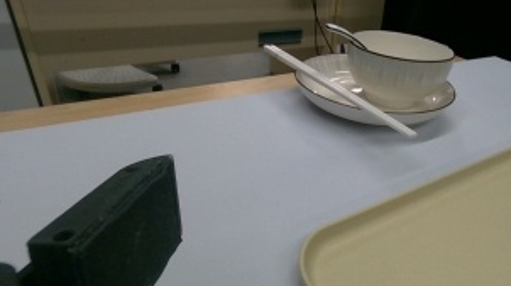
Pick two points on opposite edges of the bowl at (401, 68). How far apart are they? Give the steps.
True size ≈ 10.5 cm
Edges: (348, 53), (444, 85)
Size in the image = √((444 - 348)² + (85 - 53)²) = 101 px
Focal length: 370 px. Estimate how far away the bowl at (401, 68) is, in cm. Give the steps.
Distance from the camera = focal length × true size / size in the image = 370 × 10.5 / 101 = 38.5 cm
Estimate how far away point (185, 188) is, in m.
0.268
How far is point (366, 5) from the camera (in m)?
1.633
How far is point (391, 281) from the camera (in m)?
0.206
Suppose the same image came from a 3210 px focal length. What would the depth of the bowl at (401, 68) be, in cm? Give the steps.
Distance from the camera = focal length × true size / size in the image = 3210 × 10.5 / 101 = 333.7 cm
